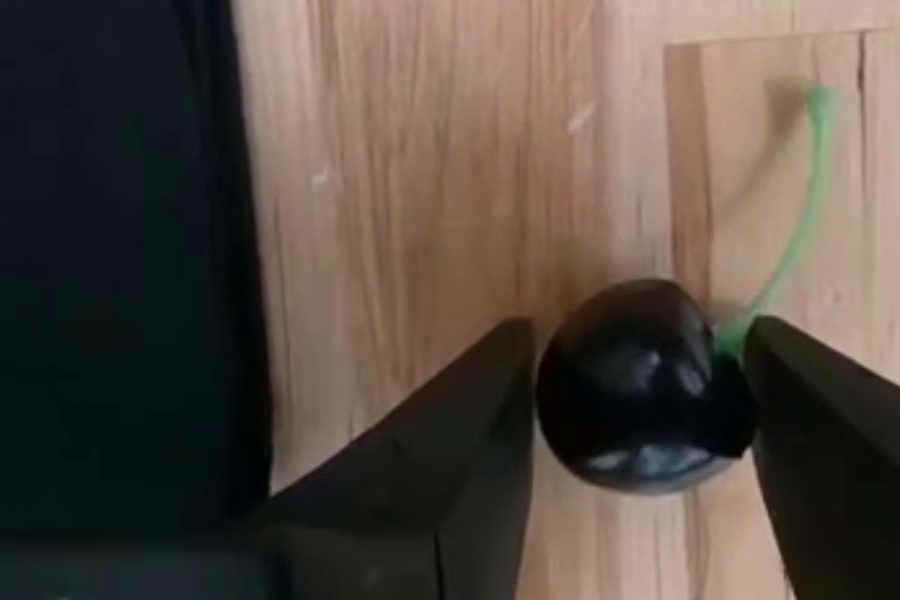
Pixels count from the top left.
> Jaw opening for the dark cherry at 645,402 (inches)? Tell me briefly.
Edge to edge, the dark cherry at 645,402 spans 0.9 in.
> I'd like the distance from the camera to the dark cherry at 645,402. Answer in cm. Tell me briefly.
From where the picture was taken, the dark cherry at 645,402 is about 9.6 cm away.
